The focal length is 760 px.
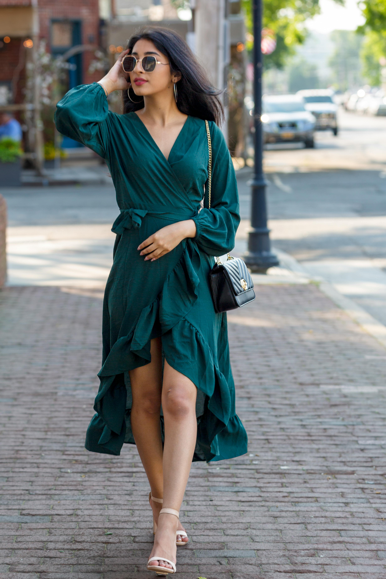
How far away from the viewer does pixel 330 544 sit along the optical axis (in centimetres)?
312

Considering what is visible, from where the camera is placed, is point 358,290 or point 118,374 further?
point 358,290

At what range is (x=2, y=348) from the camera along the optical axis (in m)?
6.24

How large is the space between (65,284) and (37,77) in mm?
12822

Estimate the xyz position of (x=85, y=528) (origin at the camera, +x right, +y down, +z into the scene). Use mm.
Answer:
(-460, 1020, 3250)

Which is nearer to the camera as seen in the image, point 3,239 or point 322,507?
point 322,507

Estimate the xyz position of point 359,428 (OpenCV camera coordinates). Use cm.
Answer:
(99, 82, 450)

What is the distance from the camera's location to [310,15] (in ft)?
143

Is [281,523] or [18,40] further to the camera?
[18,40]

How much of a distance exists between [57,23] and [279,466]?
23234 millimetres

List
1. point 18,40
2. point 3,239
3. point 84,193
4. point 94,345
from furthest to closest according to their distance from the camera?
point 18,40
point 84,193
point 3,239
point 94,345

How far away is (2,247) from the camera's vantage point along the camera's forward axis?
27.4 feet

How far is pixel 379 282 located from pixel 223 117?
6.26 m

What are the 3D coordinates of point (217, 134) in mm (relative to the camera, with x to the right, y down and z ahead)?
(98, -614, 3014)

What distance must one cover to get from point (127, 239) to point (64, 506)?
1346mm

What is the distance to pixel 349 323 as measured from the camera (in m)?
7.07

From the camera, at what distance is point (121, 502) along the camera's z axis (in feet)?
11.5

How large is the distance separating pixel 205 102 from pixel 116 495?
1850 mm

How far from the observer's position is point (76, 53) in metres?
24.8

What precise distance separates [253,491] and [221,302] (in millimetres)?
1180

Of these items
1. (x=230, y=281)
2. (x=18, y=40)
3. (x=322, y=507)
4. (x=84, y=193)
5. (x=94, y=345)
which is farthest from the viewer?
(x=18, y=40)

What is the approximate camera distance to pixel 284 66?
64.1 metres

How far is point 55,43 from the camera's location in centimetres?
2470
